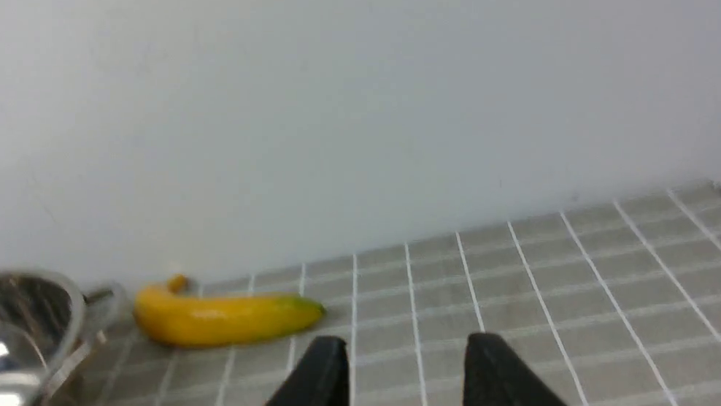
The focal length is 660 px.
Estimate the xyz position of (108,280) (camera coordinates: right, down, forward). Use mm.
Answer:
(-224, 68, 591)

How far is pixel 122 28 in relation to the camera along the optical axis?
48.4 cm

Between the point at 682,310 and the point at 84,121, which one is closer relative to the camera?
the point at 682,310

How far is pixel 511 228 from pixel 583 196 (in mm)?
77

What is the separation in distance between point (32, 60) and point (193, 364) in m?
0.253

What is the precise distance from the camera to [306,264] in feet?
1.862

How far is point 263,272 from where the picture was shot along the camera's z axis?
578 mm

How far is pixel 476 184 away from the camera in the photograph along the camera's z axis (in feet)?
1.831

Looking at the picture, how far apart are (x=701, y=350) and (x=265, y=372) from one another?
10.59 inches

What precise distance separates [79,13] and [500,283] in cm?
35.9

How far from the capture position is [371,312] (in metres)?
0.480

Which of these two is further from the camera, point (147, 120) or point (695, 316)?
point (147, 120)

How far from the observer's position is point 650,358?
379mm

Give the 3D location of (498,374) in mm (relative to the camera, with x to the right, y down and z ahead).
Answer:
(19, 23, 89)

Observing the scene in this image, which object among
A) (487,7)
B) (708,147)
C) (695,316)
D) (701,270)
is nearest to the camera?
(695,316)

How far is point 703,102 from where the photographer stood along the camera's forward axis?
1.727ft

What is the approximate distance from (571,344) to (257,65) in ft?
0.978

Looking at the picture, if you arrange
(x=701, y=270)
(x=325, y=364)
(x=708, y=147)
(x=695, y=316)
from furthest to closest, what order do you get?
(x=708, y=147), (x=701, y=270), (x=695, y=316), (x=325, y=364)

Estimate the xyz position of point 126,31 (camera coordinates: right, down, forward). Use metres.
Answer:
(-0.170, -0.125, 0.486)

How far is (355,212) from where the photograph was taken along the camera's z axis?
567mm

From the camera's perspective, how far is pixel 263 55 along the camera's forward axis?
49.8cm

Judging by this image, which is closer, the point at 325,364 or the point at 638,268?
the point at 325,364

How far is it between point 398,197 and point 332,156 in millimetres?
67
